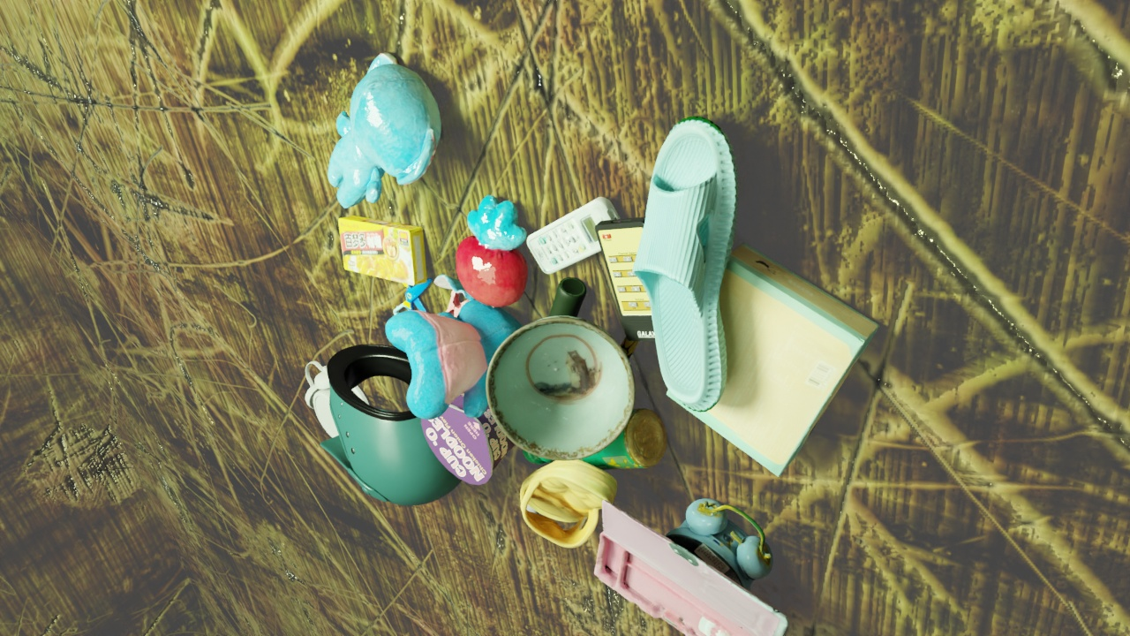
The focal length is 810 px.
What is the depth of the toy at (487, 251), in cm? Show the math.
Endpoints: (491, 195), (491, 306)
True size ≈ 12.9 cm
Size in the image = 306 - 195 = 111 px
Depth = focal length * true size / size in the image = 810 * 12.9 / 111 = 94.1 cm
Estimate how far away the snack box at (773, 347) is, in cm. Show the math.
Endpoints: (810, 282), (716, 433)
True size ≈ 16.9 cm
Size in the image = sqrt((810 - 716)^2 + (433 - 282)^2) = 178 px
Depth = focal length * true size / size in the image = 810 * 16.9 / 178 = 76.9 cm
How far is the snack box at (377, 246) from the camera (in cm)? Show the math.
Endpoints: (340, 243), (425, 258)
True size ≈ 11.7 cm
Size in the image = sqrt((425 - 340)^2 + (258 - 243)^2) = 86 px
Depth = focal length * true size / size in the image = 810 * 11.7 / 86 = 110.2 cm
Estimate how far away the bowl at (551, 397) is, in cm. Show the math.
Endpoints: (485, 386), (634, 386)
True size ≈ 16.5 cm
Size in the image = 634 - 485 = 149 px
Depth = focal length * true size / size in the image = 810 * 16.5 / 149 = 89.7 cm
